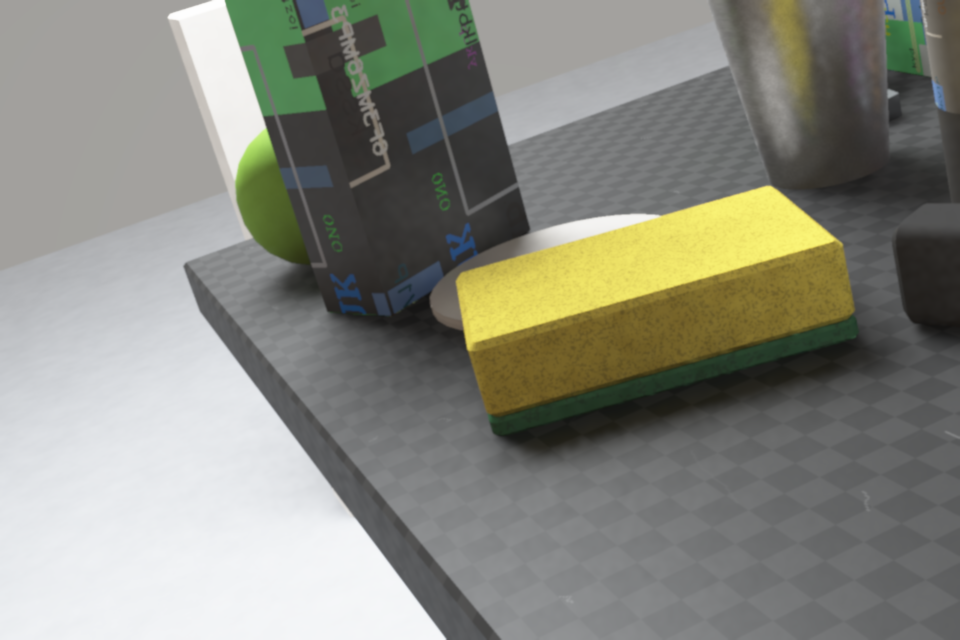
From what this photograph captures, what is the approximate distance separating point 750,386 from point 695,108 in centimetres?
35.2

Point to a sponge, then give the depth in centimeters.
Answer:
[652,308], 37.3 centimeters

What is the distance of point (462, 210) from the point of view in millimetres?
537

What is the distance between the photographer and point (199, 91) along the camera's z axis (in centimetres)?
190.8

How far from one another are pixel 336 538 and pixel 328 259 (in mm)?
1588

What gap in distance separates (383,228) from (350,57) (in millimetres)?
65

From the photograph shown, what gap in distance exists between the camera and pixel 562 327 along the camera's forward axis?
373mm

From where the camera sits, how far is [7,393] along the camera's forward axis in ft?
10.62

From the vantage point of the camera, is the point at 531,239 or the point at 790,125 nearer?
the point at 790,125

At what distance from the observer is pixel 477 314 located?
0.40m

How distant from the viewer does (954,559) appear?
10.65 inches

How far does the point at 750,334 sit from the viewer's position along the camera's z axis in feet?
1.24

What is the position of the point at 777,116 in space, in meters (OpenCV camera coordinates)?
(0.115, -0.079, 0.510)

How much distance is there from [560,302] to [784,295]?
64mm

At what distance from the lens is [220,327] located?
2.023ft

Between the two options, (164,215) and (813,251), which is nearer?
(813,251)

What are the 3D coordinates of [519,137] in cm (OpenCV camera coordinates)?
(13.0, -60.2, 434.8)
